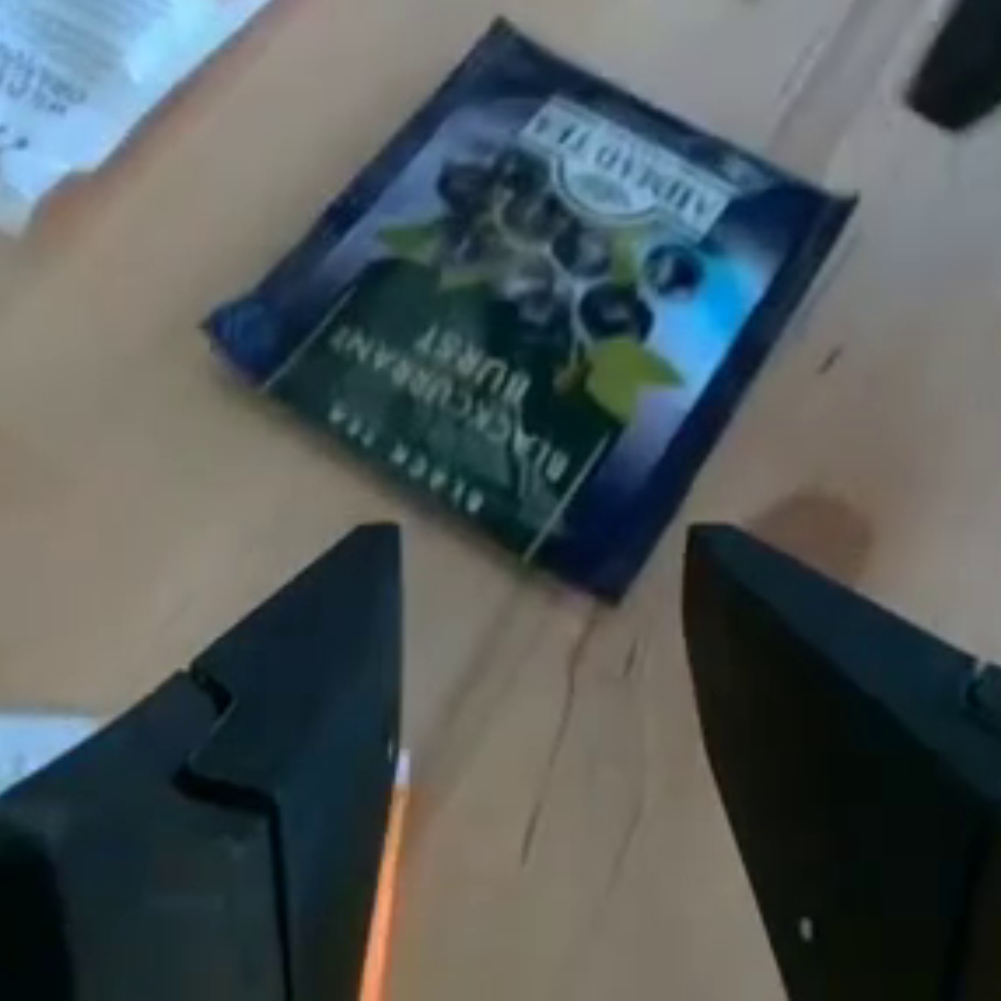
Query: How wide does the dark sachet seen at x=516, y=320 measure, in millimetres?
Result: 63 mm
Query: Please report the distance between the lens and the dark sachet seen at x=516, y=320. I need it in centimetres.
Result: 15.8 cm
